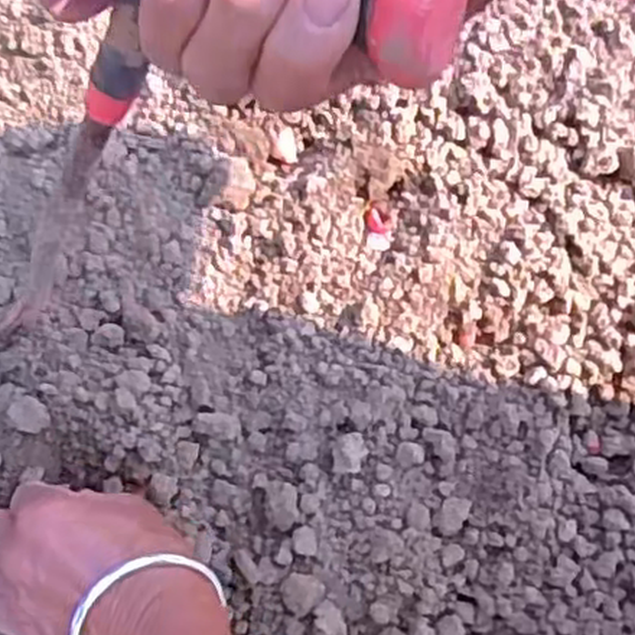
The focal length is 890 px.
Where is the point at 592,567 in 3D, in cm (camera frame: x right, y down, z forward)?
(13.8, 12.6, 45.1)

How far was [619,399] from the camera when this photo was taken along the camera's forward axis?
18.78 inches

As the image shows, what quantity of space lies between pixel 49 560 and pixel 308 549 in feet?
0.44

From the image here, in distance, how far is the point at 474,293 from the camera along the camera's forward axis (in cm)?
49.4

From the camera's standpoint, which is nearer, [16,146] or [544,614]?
[544,614]

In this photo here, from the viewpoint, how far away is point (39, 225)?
1.658ft

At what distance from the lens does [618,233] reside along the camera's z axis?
20.21 inches

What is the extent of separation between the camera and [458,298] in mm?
493

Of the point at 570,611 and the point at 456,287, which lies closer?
the point at 570,611

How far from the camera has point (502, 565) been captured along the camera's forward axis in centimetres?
45.2

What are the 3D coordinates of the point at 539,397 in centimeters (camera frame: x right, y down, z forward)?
(11.5, 4.2, 46.9)

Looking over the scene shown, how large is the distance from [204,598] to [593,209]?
31.0 cm

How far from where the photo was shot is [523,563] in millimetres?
452

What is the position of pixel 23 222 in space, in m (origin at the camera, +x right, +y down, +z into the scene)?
(-0.168, -0.054, 0.506)

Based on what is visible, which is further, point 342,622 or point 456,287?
point 456,287

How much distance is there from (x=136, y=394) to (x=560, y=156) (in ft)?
0.91

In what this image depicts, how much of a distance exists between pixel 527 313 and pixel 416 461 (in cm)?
10.2

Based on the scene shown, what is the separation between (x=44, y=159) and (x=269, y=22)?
0.36 meters

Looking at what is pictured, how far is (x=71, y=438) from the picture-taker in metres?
0.46

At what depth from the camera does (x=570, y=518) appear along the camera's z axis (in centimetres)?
46.0

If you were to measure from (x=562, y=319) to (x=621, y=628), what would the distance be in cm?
16.1
